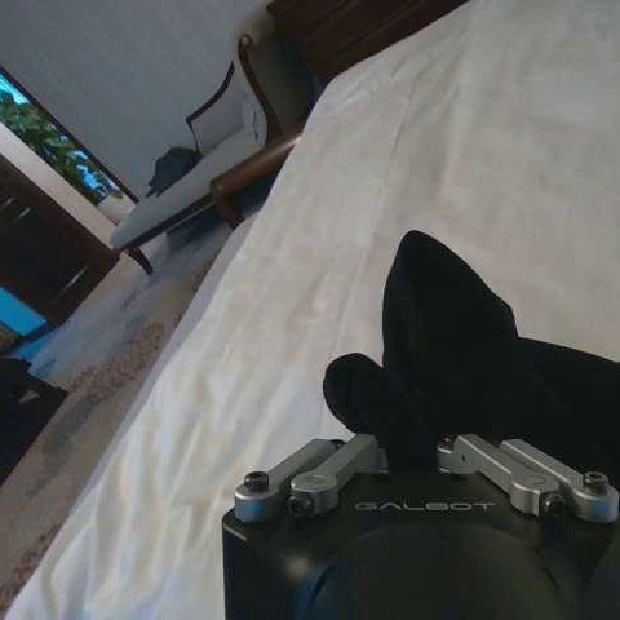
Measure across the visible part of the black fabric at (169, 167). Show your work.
True size ≈ 40.4 cm
Opposite edges: (149, 185), (191, 150)
Size in pixels = sqrt((191 - 149)^2 + (185 - 150)^2) = 55 px
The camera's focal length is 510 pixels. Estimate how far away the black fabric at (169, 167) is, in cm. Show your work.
Depth = focal length * true size / size in pixels = 510 * 40.4 / 55 = 374.6 cm
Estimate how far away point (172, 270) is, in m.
3.551
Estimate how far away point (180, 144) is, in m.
3.817
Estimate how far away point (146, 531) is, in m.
0.494
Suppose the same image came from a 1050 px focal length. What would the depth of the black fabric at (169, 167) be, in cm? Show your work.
Depth = focal length * true size / size in pixels = 1050 * 40.4 / 55 = 771.3 cm
